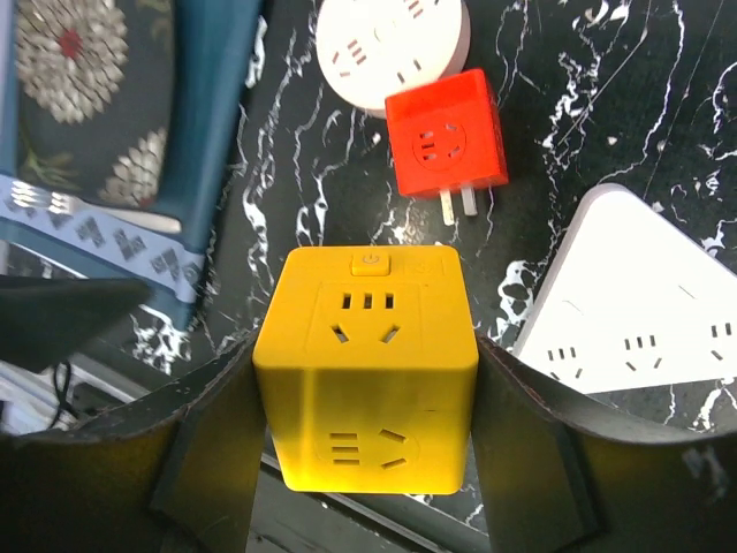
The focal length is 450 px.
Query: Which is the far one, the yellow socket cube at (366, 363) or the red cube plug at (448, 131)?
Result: red cube plug
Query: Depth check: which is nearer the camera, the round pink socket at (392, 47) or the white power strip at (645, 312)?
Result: white power strip
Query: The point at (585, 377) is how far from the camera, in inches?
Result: 10.5
